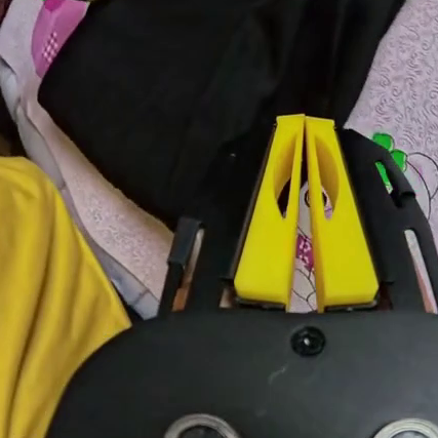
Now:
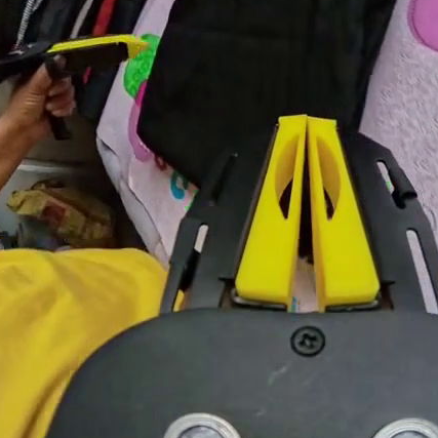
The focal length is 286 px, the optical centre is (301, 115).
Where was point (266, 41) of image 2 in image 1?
out of view
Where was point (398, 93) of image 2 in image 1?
[414, 23]
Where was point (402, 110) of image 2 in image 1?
[416, 42]
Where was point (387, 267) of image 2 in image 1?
on the gripper
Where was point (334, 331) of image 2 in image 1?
on the gripper
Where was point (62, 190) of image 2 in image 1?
out of view
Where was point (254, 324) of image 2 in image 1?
on the gripper
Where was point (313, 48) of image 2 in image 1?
out of view
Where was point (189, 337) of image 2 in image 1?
on the gripper
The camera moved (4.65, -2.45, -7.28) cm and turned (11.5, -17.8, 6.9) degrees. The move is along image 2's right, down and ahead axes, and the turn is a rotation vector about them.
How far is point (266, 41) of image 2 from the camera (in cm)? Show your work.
Match in image 1: out of view, so can't triangulate
Depth by eye ≈ 29.4 cm
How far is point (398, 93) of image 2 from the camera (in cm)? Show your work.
Match in image 1: (414, 23)
Lens distortion: too large to triangulate
Depth by eye ≈ 24.1 cm
